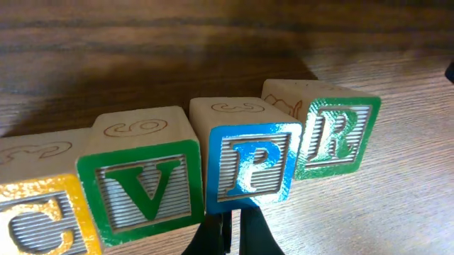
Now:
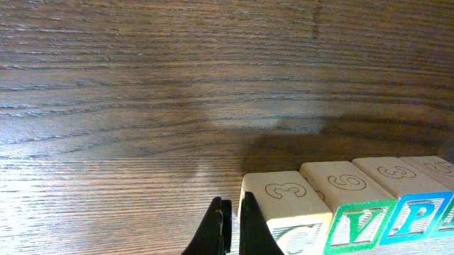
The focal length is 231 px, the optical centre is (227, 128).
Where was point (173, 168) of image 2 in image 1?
out of view
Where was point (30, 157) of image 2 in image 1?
out of view
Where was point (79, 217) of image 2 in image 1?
out of view
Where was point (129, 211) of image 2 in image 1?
out of view
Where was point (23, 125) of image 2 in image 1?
out of view
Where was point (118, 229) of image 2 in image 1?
out of view
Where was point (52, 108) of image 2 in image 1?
out of view
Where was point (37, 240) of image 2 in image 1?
out of view
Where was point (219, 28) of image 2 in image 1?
out of view
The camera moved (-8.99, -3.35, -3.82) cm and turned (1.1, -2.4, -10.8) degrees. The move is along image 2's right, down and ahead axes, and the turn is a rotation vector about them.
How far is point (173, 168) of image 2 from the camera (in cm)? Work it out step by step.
In image 1: out of view, so can't triangulate
Depth ≈ 10.3 cm
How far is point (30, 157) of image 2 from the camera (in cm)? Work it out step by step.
In image 1: out of view, so can't triangulate
Depth ≈ 8.8 cm
